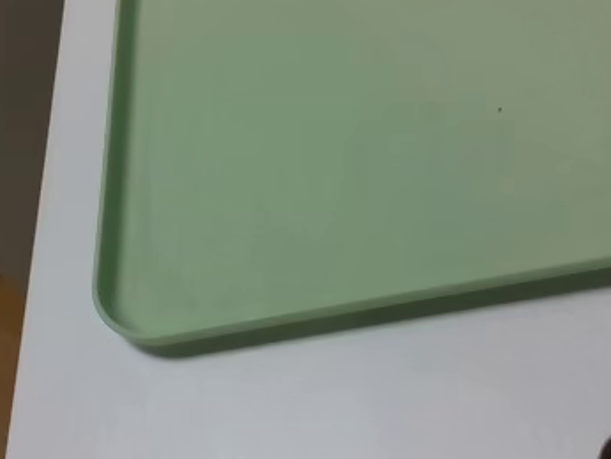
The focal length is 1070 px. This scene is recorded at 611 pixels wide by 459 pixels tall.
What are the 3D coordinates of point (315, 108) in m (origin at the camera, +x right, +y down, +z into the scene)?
(0.004, -0.054, 0.480)

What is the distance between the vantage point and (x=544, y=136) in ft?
1.428

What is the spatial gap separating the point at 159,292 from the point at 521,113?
166 mm

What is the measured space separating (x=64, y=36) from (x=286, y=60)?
13.4 centimetres

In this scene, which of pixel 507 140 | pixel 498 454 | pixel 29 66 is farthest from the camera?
pixel 29 66

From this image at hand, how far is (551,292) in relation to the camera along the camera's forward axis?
0.403 m

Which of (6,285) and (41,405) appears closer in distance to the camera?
(41,405)

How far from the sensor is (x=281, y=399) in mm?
412

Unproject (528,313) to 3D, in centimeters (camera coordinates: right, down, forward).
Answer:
(8.2, 3.1, 40.2)

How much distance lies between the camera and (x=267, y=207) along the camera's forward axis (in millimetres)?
457

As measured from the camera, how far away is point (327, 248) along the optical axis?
437mm

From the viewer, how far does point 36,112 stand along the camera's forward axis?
41.47 inches

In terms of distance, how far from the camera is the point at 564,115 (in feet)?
1.437

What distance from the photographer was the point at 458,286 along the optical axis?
15.94 inches

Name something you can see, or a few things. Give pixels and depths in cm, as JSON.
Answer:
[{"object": "tabletop", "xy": [338, 440], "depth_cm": 39.6}]

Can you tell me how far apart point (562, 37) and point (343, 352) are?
0.532ft

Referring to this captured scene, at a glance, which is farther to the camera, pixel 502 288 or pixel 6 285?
pixel 6 285

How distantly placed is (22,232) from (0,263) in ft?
0.315
